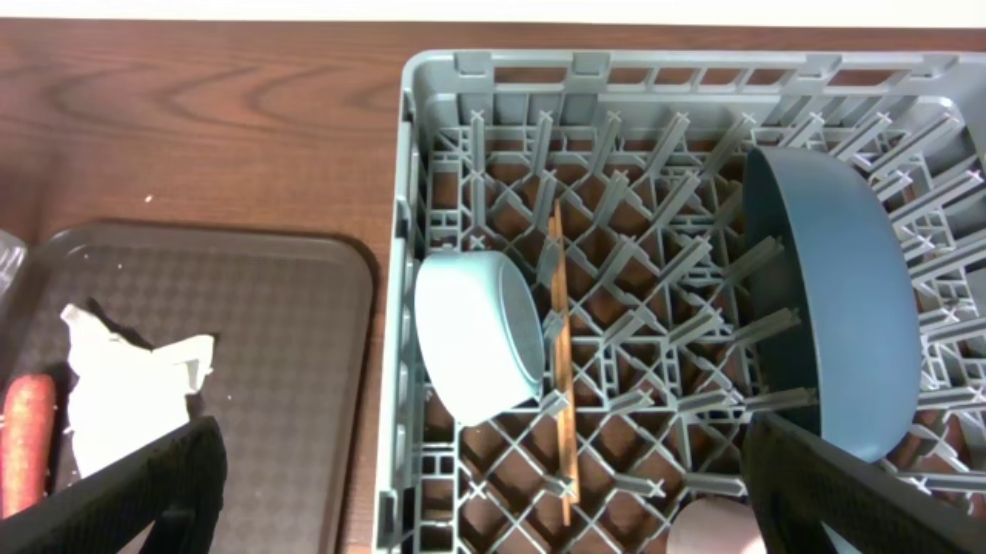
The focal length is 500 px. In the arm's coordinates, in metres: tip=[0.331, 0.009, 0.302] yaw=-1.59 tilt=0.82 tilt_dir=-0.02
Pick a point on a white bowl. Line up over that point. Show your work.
White bowl: pixel (479, 333)
Where the gripper would land: (488, 472)
Offset right in the picture: about -0.004 m
Offset up in the picture: about 0.076 m
Picture right, in the arm's axes = (cos(yaw), sin(yaw)) = (cos(-1.59), sin(-1.59)) = (-0.019, -1.000)
Picture up, in the arm's axes = (-sin(yaw), cos(yaw)) = (1.000, -0.019)
Move = offset right * picture right + offset up * picture up = -0.004 * (-0.019, -1.000) + 0.076 * (1.000, -0.019) = (0.076, 0.003) m
New position = tip + move = (0.331, 0.009) + (0.076, 0.003) = (0.407, 0.012) m
Distance to move = sqrt(0.076^2 + 0.003^2) = 0.076 m
Lined up to begin with (within 0.02 m)? 0.076 >= 0.02, so no
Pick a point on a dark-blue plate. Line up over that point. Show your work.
Dark-blue plate: pixel (826, 308)
Where the gripper would land: (488, 472)
Offset right in the picture: about 0.151 m
Offset up in the picture: about 0.067 m
Picture right, in the arm's axes = (cos(yaw), sin(yaw)) = (cos(-1.59), sin(-1.59)) = (-0.019, -1.000)
Picture up, in the arm's axes = (-sin(yaw), cos(yaw)) = (1.000, -0.019)
Move = offset right * picture right + offset up * picture up = 0.151 * (-0.019, -1.000) + 0.067 * (1.000, -0.019) = (0.064, -0.152) m
New position = tip + move = (0.331, 0.009) + (0.064, -0.152) = (0.395, -0.143) m
Distance to move = sqrt(0.064^2 + (-0.152)^2) = 0.165 m
Lined up to begin with (within 0.02 m)? 0.165 >= 0.02, so no
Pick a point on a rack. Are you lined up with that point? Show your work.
Rack: pixel (410, 183)
Where the gripper would land: (488, 472)
Offset right in the picture: about -0.058 m
Offset up in the picture: about 0.197 m
Picture right, in the arm's axes = (cos(yaw), sin(yaw)) = (cos(-1.59), sin(-1.59)) = (-0.019, -1.000)
Picture up, in the arm's axes = (-sin(yaw), cos(yaw)) = (1.000, -0.019)
Move = offset right * picture right + offset up * picture up = -0.058 * (-0.019, -1.000) + 0.197 * (1.000, -0.019) = (0.198, 0.054) m
New position = tip + move = (0.331, 0.009) + (0.198, 0.054) = (0.529, 0.063) m
Distance to move = sqrt(0.198^2 + 0.054^2) = 0.205 m
Lined up (within 0.02 m)? 0.205 >= 0.02, so no
